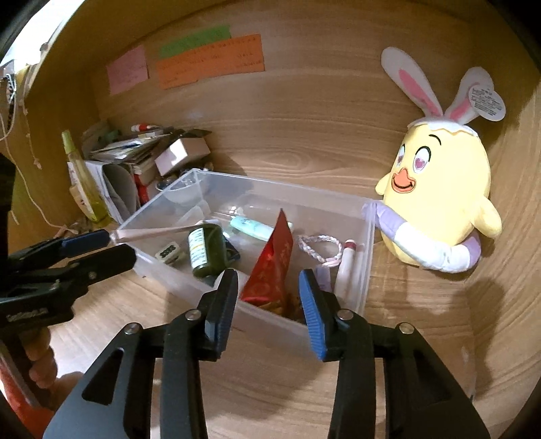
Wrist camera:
Prompt: How much is the width of the dark green bottle @ (205, 241)?
Response: Just about 0.040 m.

Prompt: Quick check: how far is the dark green bottle @ (205, 241) from the yellow-green bottle @ (98, 214)?
Response: Estimated: 0.316 m.

Prompt: At what distance from the camera does the red packet @ (263, 290) appear?
Response: Roughly 0.158 m.

